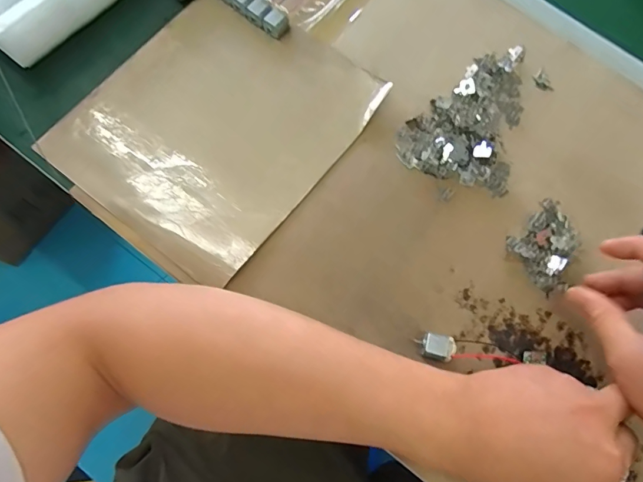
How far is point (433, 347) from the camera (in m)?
0.322
